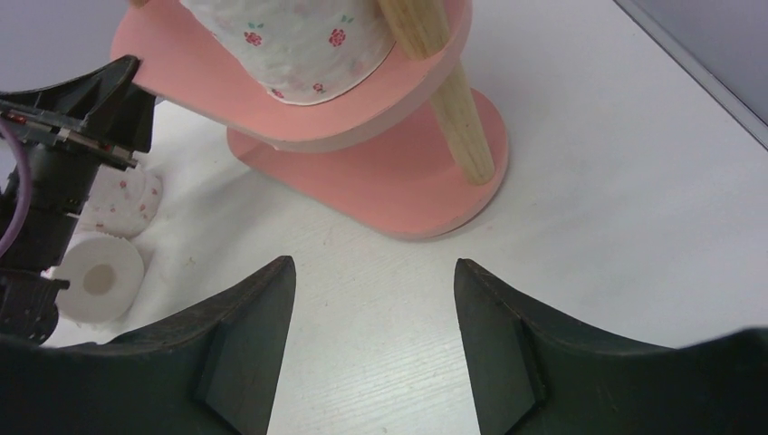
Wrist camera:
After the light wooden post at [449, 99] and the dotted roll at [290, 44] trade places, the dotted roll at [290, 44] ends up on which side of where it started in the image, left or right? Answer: Right.
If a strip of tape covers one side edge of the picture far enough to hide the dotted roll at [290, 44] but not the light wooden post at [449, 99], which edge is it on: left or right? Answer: Left.
